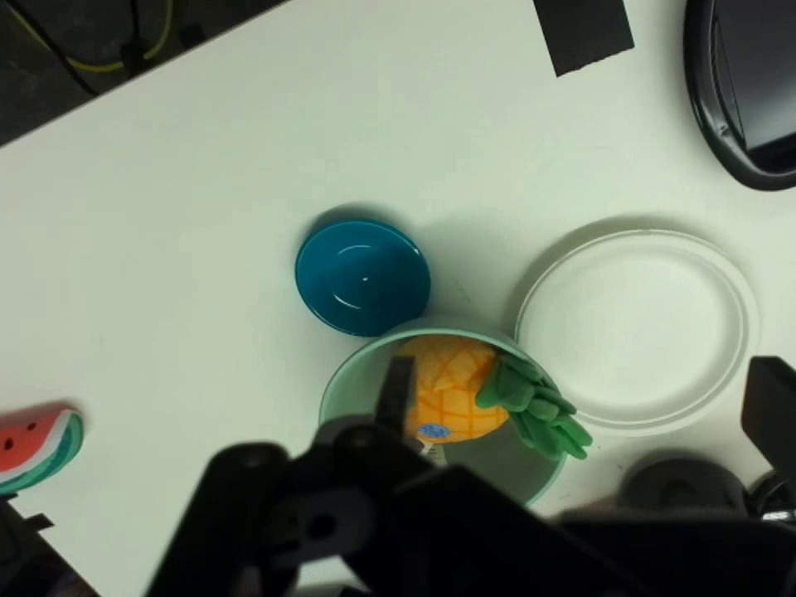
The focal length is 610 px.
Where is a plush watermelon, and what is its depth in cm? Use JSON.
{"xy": [7, 447], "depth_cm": 52.2}
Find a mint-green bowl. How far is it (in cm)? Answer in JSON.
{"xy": [498, 468], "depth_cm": 47.0}
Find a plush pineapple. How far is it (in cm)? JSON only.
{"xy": [458, 385], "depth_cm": 39.0}
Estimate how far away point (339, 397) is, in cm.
41.5
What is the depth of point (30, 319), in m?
0.489
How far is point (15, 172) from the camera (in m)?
0.434
